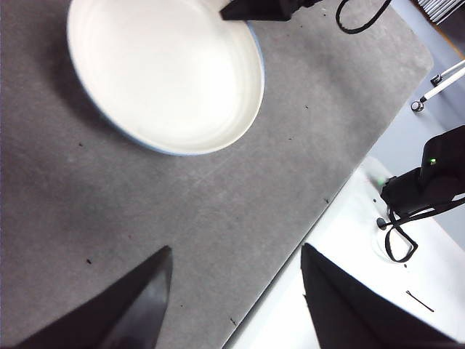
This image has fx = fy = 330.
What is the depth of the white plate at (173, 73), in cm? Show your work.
Real size ≈ 21.8 cm
Edge pixels: (79, 77), (263, 77)
Apparent size = 263 - 79 = 184 px
Depth = focal length × real size / apparent size = 330 × 21.8 / 184 = 39.1 cm
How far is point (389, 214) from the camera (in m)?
0.523
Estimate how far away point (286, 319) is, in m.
0.378
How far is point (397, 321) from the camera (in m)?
0.073
